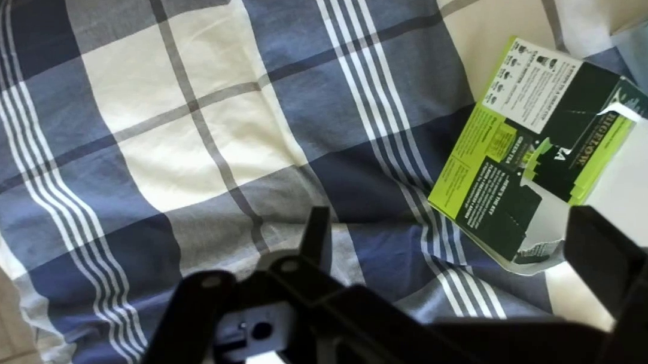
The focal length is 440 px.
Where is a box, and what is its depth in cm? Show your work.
Pixel: (547, 127)
Edge pixels: (475, 241), (585, 63)
Apparent span = sqrt((585 - 475)^2 + (241 - 63)^2) = 209 px
Actual span: about 13.2 cm
Distance from the camera = focal length * actual span / apparent span = 440 * 13.2 / 209 = 27.8 cm
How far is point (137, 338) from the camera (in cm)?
40.1
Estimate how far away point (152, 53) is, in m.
0.379
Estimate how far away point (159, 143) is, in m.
0.382
